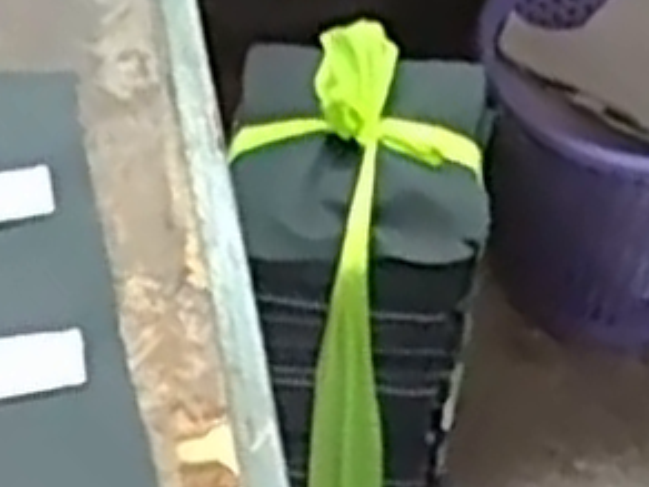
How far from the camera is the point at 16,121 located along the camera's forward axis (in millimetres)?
552

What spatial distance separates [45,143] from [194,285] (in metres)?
0.078

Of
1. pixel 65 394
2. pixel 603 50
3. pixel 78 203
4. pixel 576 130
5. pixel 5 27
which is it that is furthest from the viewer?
pixel 603 50

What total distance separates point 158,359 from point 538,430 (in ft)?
3.149

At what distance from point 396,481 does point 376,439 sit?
5.8 cm

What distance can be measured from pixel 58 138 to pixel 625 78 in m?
1.031

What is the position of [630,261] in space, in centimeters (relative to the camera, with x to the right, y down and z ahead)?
(26.3, 1.5, 136.7)

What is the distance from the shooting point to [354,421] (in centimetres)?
111.1

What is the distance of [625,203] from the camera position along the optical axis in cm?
127.0

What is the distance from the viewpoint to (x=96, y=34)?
0.587 metres

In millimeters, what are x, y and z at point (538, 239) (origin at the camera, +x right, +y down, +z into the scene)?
(191, -4, 1413)

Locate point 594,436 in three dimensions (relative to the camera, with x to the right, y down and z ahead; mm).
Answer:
(239, 171, 1412)

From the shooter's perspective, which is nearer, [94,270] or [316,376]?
[94,270]

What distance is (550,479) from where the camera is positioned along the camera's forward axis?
137.7cm

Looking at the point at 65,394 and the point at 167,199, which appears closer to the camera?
the point at 65,394

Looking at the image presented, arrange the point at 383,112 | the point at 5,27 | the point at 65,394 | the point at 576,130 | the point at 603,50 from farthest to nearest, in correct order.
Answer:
1. the point at 603,50
2. the point at 576,130
3. the point at 383,112
4. the point at 5,27
5. the point at 65,394

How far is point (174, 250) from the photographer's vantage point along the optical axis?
0.516 meters

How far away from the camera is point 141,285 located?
1.662ft

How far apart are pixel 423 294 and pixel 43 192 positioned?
524mm

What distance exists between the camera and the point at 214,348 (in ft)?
1.622

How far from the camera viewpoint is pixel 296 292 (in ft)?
3.420

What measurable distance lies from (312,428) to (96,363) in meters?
0.651

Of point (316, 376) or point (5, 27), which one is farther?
point (316, 376)
